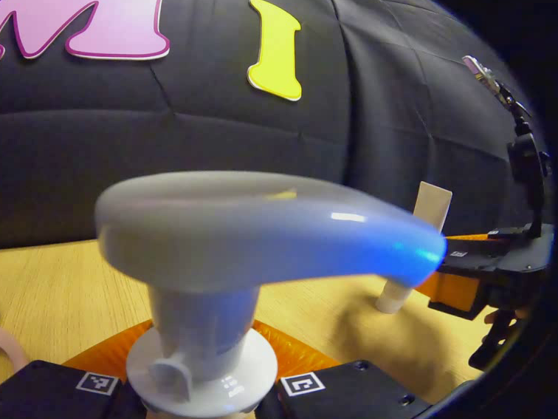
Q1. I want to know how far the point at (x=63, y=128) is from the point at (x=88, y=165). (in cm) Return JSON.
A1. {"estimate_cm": 7.4}

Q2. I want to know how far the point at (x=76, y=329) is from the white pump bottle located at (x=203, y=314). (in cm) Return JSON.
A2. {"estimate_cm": 22.9}

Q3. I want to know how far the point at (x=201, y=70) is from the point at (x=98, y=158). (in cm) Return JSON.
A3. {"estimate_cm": 22.7}

